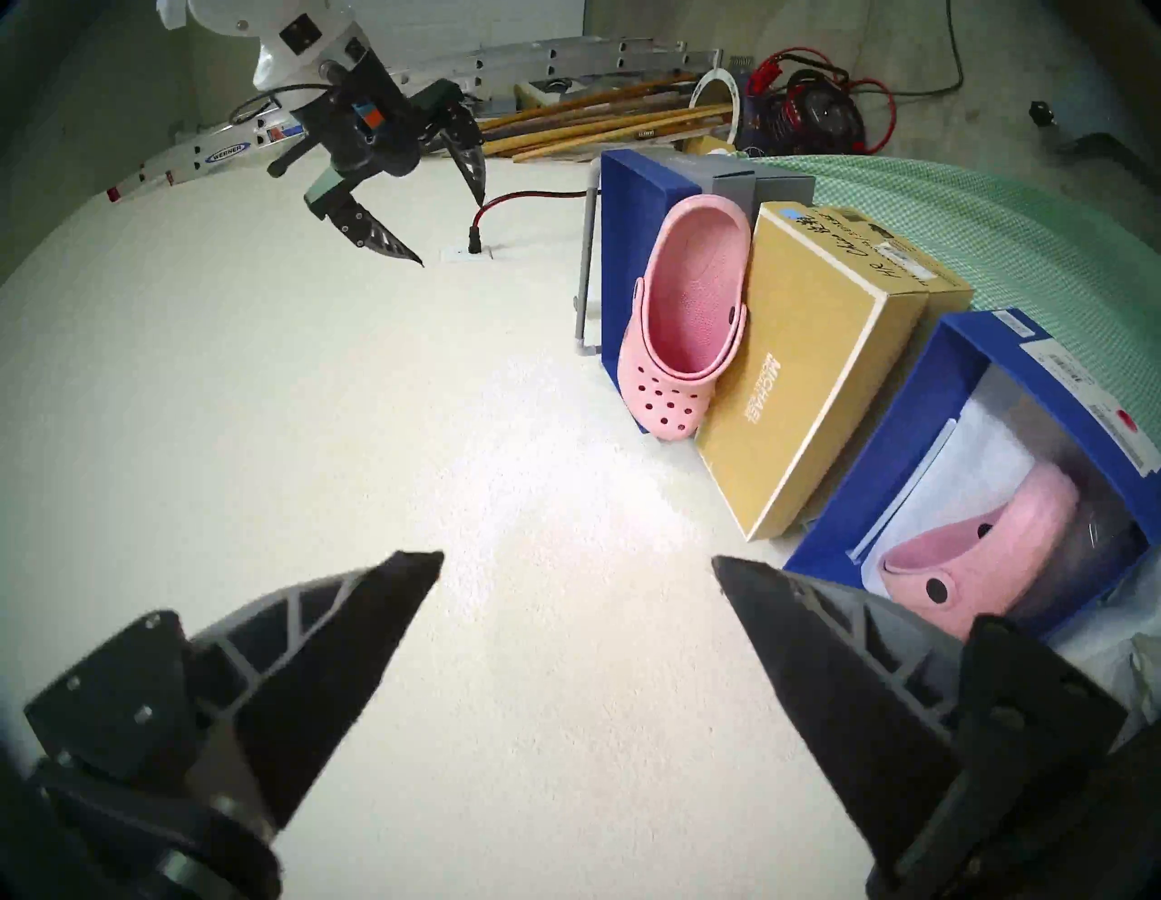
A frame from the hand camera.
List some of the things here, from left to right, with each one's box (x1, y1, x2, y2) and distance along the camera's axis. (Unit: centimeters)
- pink clog: [618, 195, 751, 440]; 41.5 cm
- tan shoe box: [695, 201, 927, 539]; 28.6 cm
- tan shoe box: [800, 207, 973, 523]; 24.6 cm

